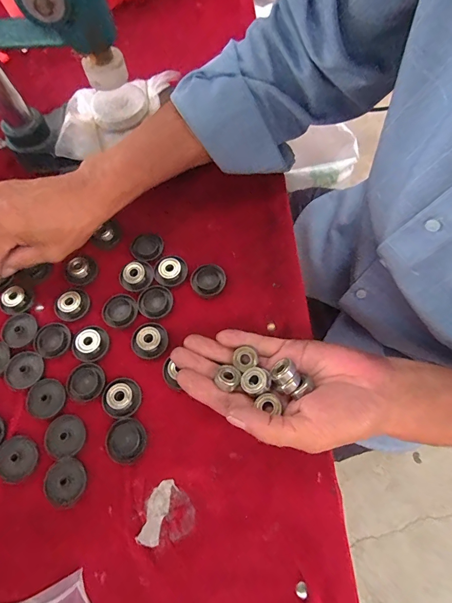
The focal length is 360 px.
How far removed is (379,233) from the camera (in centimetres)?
35.7

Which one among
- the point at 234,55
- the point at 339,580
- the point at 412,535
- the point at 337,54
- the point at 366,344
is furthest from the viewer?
the point at 412,535

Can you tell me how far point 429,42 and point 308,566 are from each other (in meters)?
0.381

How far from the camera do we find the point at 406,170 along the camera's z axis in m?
0.297

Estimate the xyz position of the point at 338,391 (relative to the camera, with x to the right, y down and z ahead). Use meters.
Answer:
(0.079, 0.063, 0.253)

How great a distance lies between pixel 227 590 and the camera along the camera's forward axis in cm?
26.3

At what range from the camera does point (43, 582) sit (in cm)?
25.9

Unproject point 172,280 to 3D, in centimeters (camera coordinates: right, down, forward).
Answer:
(-5.3, -2.0, 35.3)

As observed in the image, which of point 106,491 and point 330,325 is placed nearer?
point 106,491

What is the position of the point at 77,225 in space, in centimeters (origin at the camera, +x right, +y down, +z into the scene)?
(-13.2, -6.8, 32.2)

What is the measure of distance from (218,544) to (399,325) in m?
0.297

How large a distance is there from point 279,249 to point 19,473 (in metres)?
0.300

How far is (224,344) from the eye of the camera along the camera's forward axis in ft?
0.995

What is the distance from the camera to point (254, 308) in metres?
0.341

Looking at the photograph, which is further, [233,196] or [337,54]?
[233,196]

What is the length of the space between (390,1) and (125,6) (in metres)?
0.410

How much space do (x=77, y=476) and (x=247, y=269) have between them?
23.3cm

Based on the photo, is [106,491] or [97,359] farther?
[97,359]

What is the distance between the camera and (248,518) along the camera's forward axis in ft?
0.923

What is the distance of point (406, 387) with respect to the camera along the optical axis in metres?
0.261

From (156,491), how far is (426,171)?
32.1cm

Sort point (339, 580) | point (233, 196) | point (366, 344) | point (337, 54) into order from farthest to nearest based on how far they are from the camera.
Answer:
point (366, 344), point (233, 196), point (337, 54), point (339, 580)

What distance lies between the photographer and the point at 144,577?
0.870ft
